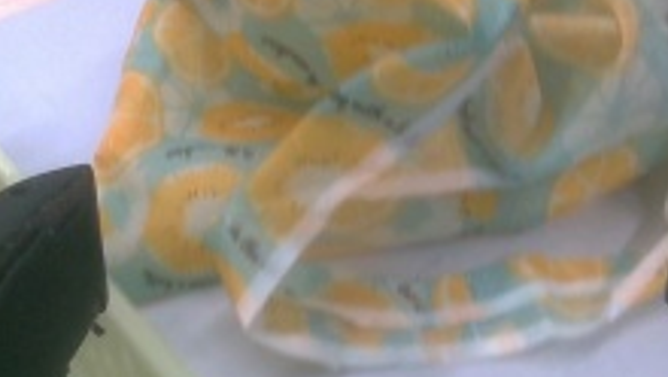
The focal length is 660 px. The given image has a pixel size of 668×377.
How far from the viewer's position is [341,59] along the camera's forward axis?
230 millimetres

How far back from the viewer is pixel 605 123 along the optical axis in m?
0.243

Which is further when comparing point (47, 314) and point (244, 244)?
point (244, 244)

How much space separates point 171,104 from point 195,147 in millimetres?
25

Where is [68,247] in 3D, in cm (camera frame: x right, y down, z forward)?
(-3.2, 0.7, 7.9)

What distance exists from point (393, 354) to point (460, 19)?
0.116 m

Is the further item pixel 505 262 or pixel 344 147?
pixel 505 262

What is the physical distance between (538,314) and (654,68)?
3.93 inches

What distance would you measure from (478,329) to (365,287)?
0.145 ft

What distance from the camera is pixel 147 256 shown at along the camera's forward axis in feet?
0.824

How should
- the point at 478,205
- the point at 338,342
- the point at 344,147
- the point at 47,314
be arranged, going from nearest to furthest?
1. the point at 47,314
2. the point at 344,147
3. the point at 338,342
4. the point at 478,205

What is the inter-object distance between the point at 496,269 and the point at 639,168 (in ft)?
0.252

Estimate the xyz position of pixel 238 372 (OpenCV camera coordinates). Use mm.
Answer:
(-33, 63, 231)

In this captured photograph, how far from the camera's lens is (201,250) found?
0.823 ft

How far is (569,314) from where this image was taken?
0.245 m

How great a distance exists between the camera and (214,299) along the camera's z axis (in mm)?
250

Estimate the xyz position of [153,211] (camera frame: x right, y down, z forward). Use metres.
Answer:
(-0.068, 0.008, 0.249)

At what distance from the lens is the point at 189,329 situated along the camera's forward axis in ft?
0.794

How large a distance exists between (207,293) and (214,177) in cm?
4.4

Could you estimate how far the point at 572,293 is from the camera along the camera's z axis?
251 mm

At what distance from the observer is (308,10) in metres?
0.226

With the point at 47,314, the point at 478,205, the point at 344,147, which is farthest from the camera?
the point at 478,205

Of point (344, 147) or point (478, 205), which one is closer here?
point (344, 147)
